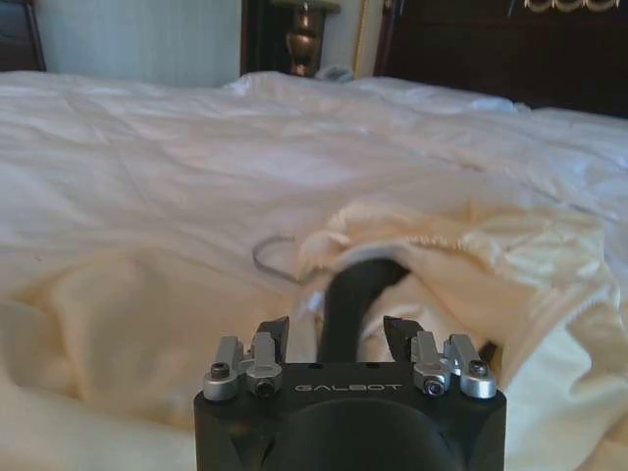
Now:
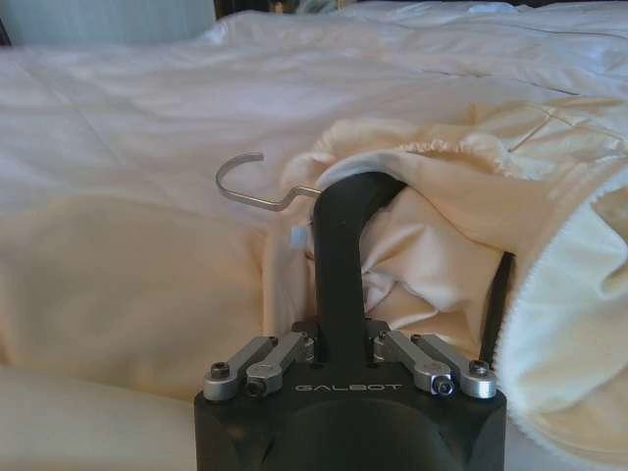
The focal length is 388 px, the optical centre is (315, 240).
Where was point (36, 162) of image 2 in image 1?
[75, 198]
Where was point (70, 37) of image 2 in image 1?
[99, 64]
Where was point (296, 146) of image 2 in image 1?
[310, 216]
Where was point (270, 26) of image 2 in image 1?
[292, 88]
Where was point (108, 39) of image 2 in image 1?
[135, 70]
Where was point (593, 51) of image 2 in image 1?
[577, 165]
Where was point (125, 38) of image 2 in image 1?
[151, 72]
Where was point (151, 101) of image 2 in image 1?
[180, 150]
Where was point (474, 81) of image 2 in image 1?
[472, 174]
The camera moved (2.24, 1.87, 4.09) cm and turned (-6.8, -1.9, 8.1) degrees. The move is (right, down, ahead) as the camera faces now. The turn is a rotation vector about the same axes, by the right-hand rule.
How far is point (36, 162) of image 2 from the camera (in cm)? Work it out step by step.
In image 1: (75, 198)
Lens distortion: small
Without the rotation = (75, 198) rotated by (6.8, 1.9, -8.1) degrees = (82, 186)
Shift in x = 82 − 36 = 46 px
Pixels from centre = 82 − 315 = -233 px
Depth = (focal length × move right − pixels from centre × move ahead) / shift = (388 × 2.24 − (-233) × 4.09) / 46 = (869.12 − (-952.97)) / 46 = 1822.09 / 46 = 39.6 cm
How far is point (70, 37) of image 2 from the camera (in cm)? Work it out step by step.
In image 1: (99, 64)
Lens distortion: small
Without the rotation = (99, 64) rotated by (6.8, 1.9, -8.1) degrees = (77, 43)
Shift in x = 77 − 70 = 7 px, too small to triangulate
Estimated depth ≈ 278.3 cm
